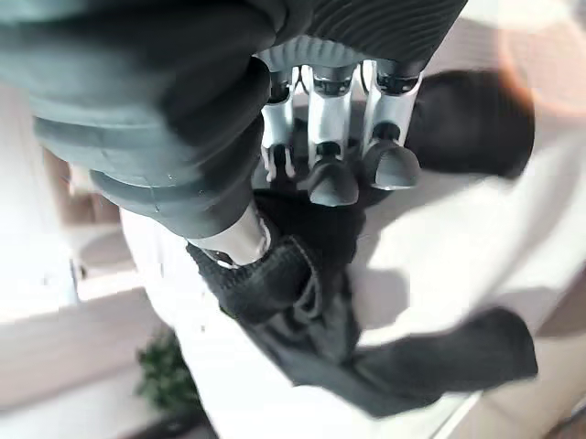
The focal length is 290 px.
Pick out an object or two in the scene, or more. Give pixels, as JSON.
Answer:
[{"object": "black cloth", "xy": [288, 273]}]

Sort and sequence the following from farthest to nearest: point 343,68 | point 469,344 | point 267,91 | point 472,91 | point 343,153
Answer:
point 469,344 → point 472,91 → point 343,153 → point 343,68 → point 267,91

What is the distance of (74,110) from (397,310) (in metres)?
0.297

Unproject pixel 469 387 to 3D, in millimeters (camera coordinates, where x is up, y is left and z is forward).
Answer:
(-144, -177, 271)

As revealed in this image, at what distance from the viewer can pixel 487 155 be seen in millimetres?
214

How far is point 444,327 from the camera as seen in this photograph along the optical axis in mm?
288

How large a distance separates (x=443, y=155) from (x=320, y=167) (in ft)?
0.437

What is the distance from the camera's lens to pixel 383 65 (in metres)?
0.104

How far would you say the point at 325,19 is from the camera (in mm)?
72

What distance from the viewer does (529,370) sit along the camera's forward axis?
0.265 metres

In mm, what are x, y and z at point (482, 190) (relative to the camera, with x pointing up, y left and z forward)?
(33, -159, 229)

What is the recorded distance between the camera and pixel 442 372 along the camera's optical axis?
0.273 metres

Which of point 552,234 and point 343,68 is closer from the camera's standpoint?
point 343,68

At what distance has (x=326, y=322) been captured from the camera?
27.4cm

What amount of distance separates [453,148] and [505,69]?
5.6 cm

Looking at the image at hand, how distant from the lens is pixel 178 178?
63 mm

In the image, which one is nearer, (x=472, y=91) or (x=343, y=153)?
(x=343, y=153)

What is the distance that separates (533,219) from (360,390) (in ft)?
0.702
